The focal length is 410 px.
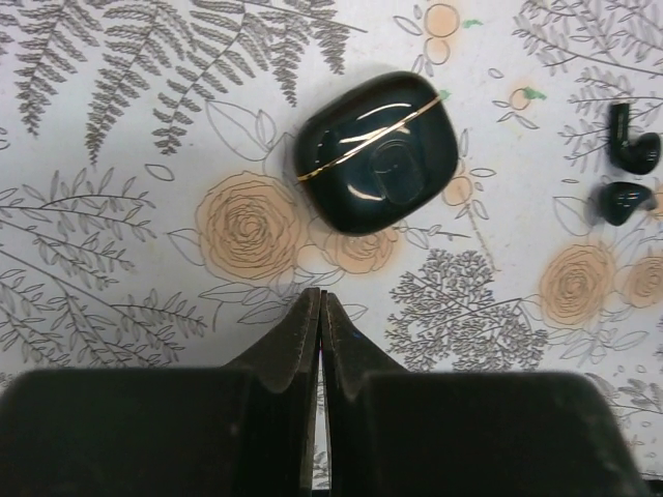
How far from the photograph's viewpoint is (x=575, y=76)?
0.516 ft

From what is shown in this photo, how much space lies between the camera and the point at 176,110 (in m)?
0.13

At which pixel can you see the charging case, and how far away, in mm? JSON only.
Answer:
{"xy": [376, 150], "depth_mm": 124}

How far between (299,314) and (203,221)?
5.0 centimetres

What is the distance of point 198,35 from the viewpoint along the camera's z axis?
0.13m

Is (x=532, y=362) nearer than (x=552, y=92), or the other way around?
(x=552, y=92)

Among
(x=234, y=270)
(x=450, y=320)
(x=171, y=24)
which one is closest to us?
(x=171, y=24)

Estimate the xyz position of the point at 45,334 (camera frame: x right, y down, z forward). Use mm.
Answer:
(-96, 29, 139)

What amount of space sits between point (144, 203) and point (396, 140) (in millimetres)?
85

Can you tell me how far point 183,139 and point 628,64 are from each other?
0.17 meters

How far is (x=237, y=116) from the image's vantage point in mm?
135

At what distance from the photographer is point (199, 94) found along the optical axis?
13.1 cm

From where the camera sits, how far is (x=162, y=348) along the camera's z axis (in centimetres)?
14.9

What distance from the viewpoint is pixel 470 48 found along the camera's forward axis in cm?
14.6

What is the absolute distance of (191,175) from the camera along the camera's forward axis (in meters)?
0.14

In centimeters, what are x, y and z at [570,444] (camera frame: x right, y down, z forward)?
(1.9, 1.5, 3.1)

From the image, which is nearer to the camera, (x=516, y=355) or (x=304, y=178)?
(x=304, y=178)
